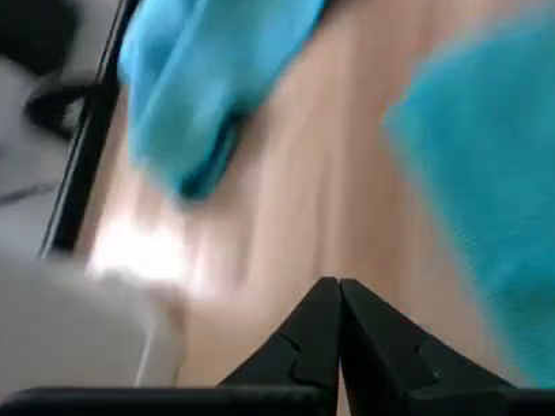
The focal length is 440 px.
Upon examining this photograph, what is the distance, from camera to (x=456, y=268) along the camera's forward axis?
0.183 metres

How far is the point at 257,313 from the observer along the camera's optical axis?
237 mm

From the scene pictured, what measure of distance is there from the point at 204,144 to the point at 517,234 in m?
0.195

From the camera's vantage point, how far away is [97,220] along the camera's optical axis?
368 millimetres

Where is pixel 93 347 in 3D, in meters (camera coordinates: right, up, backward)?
(-0.089, -0.068, -0.216)

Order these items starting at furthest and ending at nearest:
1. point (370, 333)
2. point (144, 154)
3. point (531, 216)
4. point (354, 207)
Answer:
point (144, 154) → point (354, 207) → point (531, 216) → point (370, 333)

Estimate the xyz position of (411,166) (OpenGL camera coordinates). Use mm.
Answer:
(66, 20, -215)

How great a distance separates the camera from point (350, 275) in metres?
0.213

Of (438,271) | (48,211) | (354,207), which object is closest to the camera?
(438,271)

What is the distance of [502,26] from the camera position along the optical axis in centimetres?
21.5

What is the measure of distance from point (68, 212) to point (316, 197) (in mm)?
236

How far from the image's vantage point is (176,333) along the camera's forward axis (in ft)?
0.857

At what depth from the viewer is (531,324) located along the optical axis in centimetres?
15.6

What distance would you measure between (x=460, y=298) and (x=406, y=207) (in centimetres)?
5.2

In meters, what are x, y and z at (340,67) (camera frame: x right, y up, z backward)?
(0.039, 0.087, -0.273)

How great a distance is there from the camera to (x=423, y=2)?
0.831 feet

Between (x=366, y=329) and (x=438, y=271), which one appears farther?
(x=438, y=271)

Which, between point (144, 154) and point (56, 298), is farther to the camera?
point (144, 154)

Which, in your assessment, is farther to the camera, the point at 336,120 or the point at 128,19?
the point at 128,19

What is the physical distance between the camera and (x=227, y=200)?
0.940 feet

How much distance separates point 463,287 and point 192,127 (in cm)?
19.9

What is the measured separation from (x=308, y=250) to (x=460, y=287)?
82 mm

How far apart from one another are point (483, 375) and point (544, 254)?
0.122 metres
